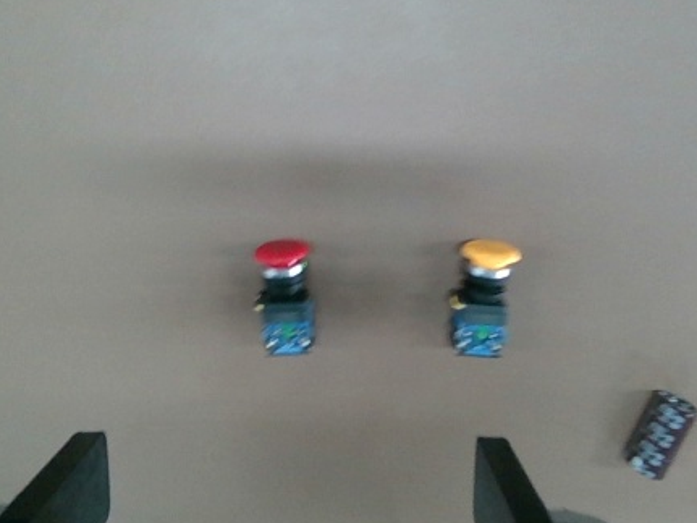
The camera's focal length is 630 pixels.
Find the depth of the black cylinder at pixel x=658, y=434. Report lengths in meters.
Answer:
0.468 meters
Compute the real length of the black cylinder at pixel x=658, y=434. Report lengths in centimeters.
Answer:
6.7 centimeters
